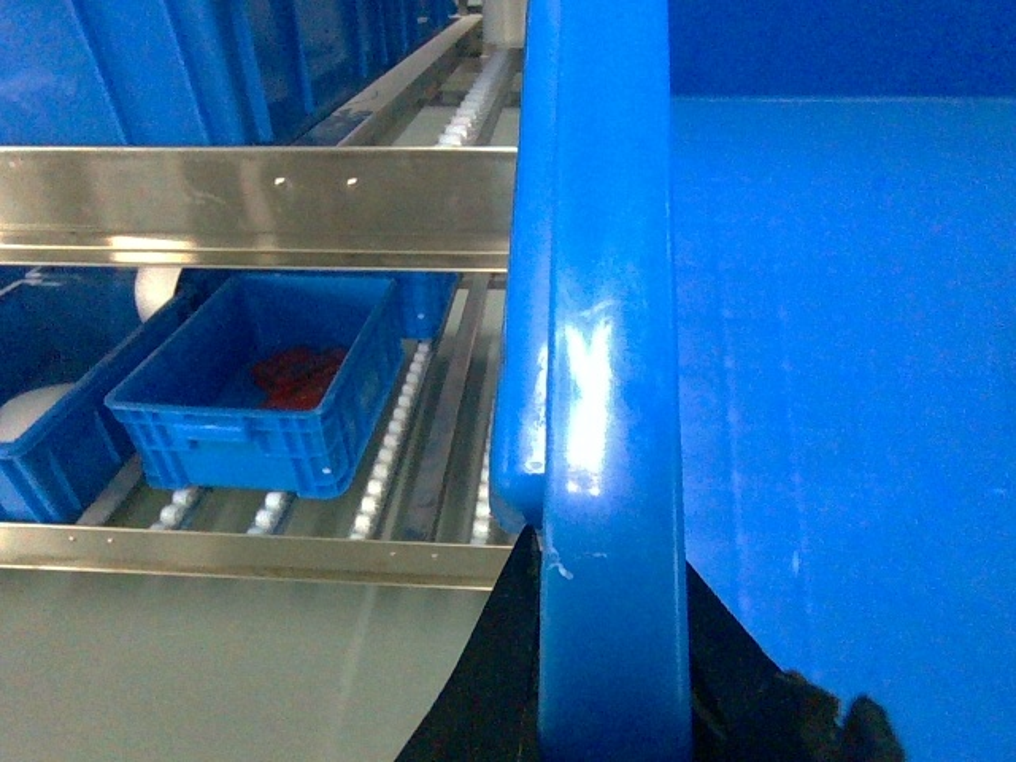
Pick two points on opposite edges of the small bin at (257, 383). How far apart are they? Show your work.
True span ~ 37.7 cm
Edges: (127, 378), (390, 389)
Span in pixels = sqrt((390 - 127)**2 + (389 - 378)**2) = 263 px
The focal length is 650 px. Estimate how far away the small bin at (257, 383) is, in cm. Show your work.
Distance from the camera = focal length * true span / span in pixels = 650 * 37.7 / 263 = 93.2 cm
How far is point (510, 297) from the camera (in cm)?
8.5
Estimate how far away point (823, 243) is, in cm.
25.3
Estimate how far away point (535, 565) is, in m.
0.083
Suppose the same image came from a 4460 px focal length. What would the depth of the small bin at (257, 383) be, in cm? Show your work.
Distance from the camera = focal length * true span / span in pixels = 4460 * 37.7 / 263 = 639.3 cm
